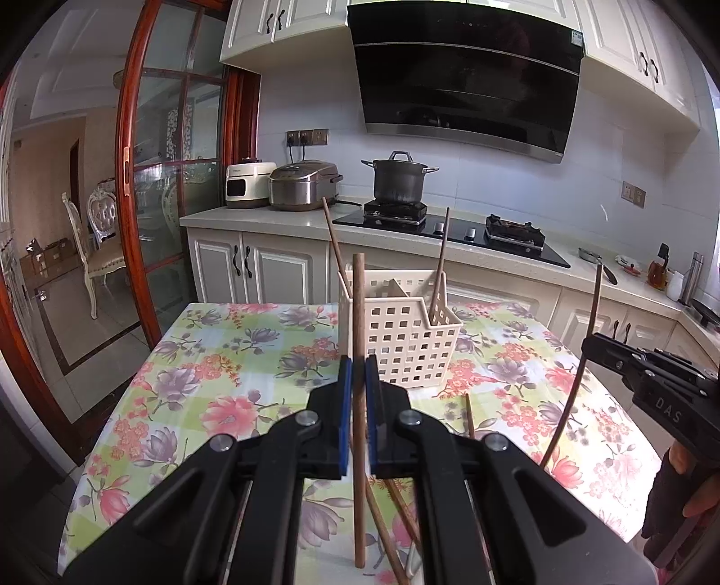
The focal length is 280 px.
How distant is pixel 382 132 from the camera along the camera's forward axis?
3.645 feet

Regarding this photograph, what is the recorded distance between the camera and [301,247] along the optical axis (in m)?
0.92

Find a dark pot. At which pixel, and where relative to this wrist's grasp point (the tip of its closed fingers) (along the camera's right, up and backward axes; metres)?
(398,178), offset (0.143, 0.454, -0.791)

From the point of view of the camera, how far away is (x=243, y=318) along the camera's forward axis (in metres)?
0.51

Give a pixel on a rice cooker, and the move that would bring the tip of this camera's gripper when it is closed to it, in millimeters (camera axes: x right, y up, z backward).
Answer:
[304,185], offset (-222, 489, -931)

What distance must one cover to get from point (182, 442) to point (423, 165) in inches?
40.23

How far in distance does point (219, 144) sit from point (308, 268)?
109.7 cm

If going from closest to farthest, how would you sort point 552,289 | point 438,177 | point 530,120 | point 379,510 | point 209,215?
point 379,510, point 552,289, point 530,120, point 209,215, point 438,177

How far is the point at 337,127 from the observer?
1.24m

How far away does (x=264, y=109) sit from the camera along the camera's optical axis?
4.327 ft

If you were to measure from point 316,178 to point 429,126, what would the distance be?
54.4cm

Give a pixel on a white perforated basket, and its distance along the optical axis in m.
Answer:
(405, 342), 0.325 m

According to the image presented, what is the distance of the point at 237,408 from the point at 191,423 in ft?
0.22

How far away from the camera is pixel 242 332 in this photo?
469 millimetres

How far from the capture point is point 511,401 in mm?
346

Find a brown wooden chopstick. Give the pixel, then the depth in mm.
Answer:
(359, 315), 121 mm

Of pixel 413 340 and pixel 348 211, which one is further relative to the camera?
pixel 348 211

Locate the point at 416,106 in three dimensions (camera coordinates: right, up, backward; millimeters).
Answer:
(243, 792, -948)

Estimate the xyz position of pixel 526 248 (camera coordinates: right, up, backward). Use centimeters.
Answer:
(58.1, 16.6, -82.5)

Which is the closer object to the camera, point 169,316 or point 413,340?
point 413,340

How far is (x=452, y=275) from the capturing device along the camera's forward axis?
2.551 feet
